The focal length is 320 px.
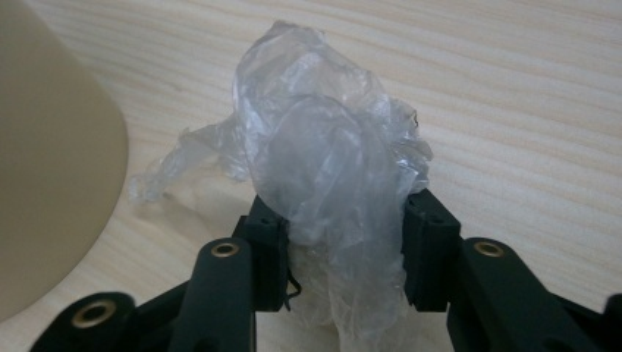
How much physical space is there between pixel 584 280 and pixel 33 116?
0.199 meters

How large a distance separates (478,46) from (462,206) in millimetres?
86

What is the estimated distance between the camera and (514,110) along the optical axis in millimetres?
144

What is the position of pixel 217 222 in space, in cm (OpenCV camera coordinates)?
(-3.9, 2.0, 13.6)

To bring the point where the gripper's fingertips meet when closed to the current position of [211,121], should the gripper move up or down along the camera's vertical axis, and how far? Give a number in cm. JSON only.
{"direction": "up", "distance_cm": 3.3}

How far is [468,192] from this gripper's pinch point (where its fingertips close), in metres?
0.060

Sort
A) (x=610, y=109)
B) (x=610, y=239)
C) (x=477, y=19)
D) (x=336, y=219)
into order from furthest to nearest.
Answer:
1. (x=477, y=19)
2. (x=610, y=109)
3. (x=610, y=239)
4. (x=336, y=219)

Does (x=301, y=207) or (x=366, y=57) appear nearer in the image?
(x=301, y=207)

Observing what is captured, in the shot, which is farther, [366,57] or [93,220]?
[366,57]

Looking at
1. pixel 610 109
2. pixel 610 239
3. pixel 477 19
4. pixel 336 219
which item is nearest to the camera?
pixel 336 219

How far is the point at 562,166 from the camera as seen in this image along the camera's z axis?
133 mm

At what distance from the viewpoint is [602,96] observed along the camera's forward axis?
143mm

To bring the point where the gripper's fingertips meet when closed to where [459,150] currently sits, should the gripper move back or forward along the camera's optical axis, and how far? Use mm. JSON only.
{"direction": "forward", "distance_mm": 26}

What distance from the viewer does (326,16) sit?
17.5 centimetres

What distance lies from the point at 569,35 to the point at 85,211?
23.7 centimetres

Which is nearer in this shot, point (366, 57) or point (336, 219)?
point (336, 219)

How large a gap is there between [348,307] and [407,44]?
136 mm

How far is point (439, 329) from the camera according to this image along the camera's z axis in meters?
0.108

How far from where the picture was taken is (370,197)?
83 millimetres

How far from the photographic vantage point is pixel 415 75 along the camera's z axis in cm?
15.6

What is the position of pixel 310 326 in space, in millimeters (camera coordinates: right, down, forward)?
(0, 46, 97)

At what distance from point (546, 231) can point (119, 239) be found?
0.573 ft

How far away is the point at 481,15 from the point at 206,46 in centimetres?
14.8

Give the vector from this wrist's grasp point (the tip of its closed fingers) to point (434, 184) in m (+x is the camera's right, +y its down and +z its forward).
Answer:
(0.044, -0.003, 0.022)

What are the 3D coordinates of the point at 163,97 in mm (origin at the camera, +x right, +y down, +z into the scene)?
(-76, -40, 164)

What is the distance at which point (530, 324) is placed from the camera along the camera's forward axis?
0.049 meters

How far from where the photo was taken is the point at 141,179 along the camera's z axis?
0.146m
